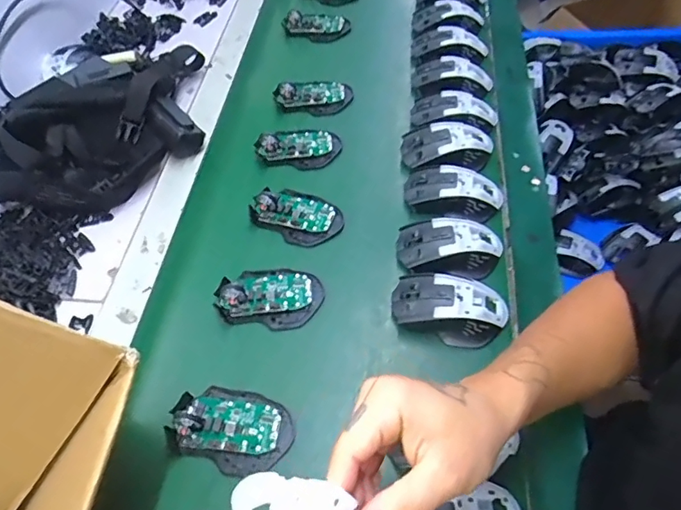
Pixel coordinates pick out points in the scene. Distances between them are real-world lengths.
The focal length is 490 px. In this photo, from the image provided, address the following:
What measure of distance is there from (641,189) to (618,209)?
4.5 cm

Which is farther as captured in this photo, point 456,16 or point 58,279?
point 456,16

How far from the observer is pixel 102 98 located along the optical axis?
0.663m

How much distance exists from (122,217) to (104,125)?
0.139 meters

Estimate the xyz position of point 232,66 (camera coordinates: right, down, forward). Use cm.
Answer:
(-17.7, -31.0, 80.7)

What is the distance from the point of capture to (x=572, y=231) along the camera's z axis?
79.9 cm

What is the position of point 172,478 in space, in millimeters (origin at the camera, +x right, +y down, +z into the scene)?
(-152, 202, 445)

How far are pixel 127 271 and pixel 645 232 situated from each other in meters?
0.765

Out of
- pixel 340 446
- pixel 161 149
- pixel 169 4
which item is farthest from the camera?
pixel 169 4

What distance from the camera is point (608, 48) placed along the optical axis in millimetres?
853

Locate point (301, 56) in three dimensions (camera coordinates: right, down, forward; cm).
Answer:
(-6.5, -33.4, 82.9)

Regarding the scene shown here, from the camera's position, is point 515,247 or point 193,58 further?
point 193,58

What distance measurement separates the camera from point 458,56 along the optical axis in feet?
2.346

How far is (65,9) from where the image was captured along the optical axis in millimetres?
857

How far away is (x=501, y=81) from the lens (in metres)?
0.715

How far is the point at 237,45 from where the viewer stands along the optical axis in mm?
851

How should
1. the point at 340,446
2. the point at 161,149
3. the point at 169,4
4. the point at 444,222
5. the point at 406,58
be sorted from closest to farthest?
1. the point at 340,446
2. the point at 444,222
3. the point at 161,149
4. the point at 406,58
5. the point at 169,4

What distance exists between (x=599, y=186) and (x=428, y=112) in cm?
35.6

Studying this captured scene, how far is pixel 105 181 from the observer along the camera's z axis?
2.104ft

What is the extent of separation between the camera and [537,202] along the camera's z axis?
58.9cm

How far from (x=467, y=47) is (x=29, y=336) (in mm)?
674

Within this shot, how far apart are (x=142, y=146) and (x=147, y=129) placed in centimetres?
2.4

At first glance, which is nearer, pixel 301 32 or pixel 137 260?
pixel 137 260
